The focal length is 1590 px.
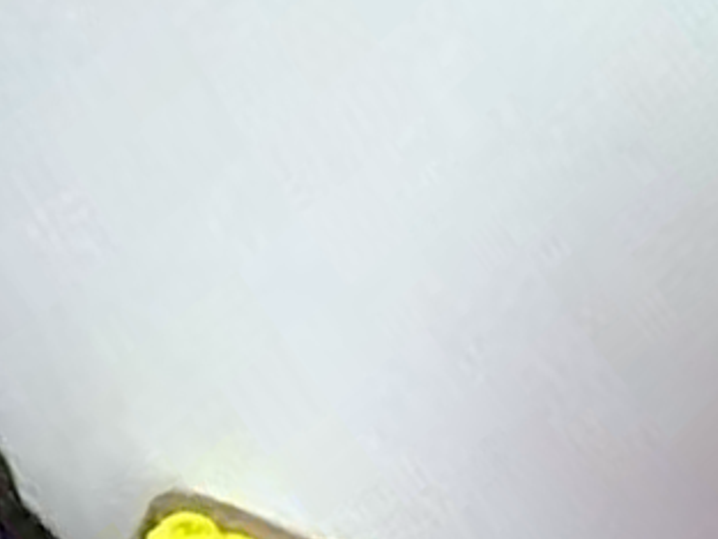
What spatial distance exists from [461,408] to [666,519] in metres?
0.14

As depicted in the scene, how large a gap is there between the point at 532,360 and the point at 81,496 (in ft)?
0.85

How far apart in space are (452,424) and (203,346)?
0.491ft

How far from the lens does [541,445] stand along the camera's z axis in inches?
35.60

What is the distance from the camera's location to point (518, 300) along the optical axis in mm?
882

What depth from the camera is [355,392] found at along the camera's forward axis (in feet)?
2.89

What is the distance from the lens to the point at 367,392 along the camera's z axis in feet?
2.90

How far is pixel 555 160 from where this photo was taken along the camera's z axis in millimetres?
856

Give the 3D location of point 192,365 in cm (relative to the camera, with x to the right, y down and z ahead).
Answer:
(-9.0, 5.2, 85.7)

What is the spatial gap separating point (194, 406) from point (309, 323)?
0.08 meters

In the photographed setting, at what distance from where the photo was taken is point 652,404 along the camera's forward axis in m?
0.90

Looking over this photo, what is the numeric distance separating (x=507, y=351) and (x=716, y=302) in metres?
0.12

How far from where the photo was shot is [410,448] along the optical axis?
895 mm

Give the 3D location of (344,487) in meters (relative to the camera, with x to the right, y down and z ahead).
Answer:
(-0.008, 0.123, 0.892)

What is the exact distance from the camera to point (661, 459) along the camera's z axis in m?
0.91

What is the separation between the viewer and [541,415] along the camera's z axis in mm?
900

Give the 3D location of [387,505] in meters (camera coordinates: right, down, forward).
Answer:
(0.016, 0.135, 0.900)

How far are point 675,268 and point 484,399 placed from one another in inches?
5.07
